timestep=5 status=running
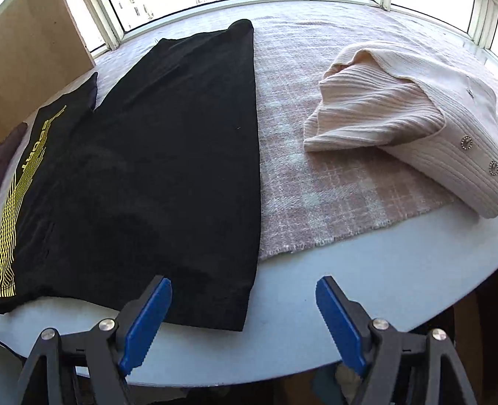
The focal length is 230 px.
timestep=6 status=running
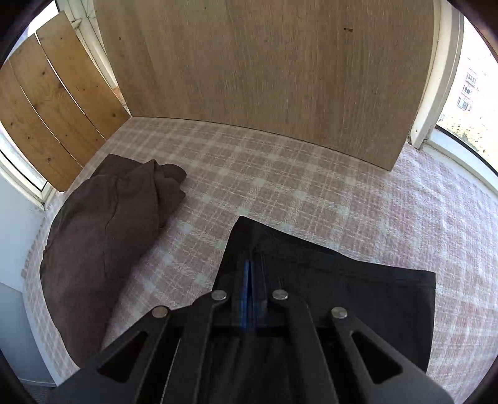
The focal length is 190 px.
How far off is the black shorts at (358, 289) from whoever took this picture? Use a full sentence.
Relative to the camera, the black shorts at (358, 289) sit at a depth of 160 mm.
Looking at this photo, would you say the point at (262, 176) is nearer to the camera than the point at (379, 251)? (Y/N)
N
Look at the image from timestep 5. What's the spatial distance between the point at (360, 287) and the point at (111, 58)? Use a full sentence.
In the real scene, the point at (360, 287) and the point at (111, 58) are separated by 651 mm, point to point.
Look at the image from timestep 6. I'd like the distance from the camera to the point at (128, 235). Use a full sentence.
The camera depth at the point at (128, 235) is 195 mm.
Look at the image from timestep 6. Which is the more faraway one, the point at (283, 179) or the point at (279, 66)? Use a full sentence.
Comparing the point at (279, 66) and the point at (283, 179), the more distant object is the point at (283, 179).
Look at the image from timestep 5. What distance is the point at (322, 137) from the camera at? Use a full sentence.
The z-distance from the camera to the point at (322, 137) is 184 mm.
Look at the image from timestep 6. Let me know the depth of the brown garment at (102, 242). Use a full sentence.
The brown garment at (102, 242) appears at a camera distance of 189 mm.
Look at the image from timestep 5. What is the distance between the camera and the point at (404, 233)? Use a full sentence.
In camera coordinates, the point at (404, 233) has a depth of 149 mm.
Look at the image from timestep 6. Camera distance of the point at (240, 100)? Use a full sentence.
The picture puts the point at (240, 100) at a depth of 232 mm.
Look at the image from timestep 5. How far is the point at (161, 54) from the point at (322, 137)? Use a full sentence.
The real-world distance between the point at (161, 54) and the point at (322, 137) is approximately 323 mm.
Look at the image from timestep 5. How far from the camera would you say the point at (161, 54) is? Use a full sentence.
The picture puts the point at (161, 54) at a depth of 318 mm.
